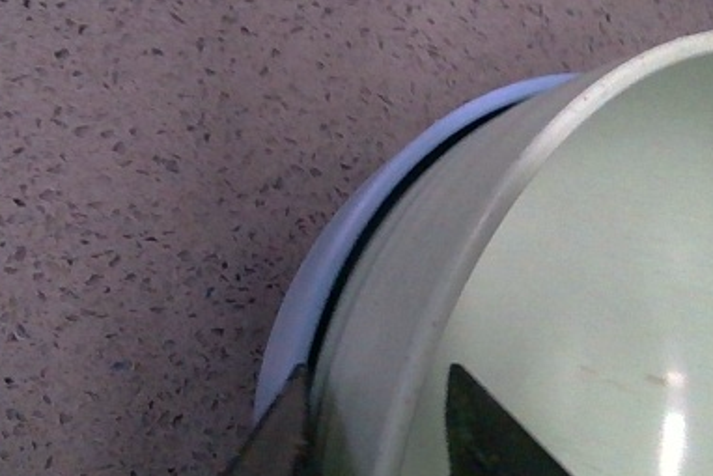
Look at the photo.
The green bowl @ (674, 322) is the destination. Which way should the blue bowl @ (338, 266) be pushed: left or right? -> right
Is the blue bowl @ (338, 266) at a larger or smaller distance from the camera than the green bowl @ (674, 322)? Say farther or closer. -> closer
